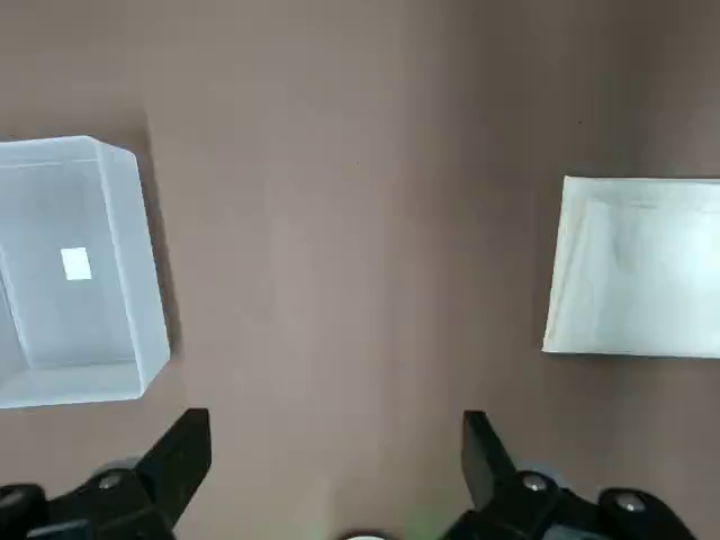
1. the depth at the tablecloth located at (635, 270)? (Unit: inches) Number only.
24
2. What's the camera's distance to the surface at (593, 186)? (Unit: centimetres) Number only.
58
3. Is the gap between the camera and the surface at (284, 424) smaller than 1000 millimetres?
yes
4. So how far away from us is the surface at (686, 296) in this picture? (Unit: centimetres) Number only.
61
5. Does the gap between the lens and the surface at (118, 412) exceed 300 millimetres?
yes
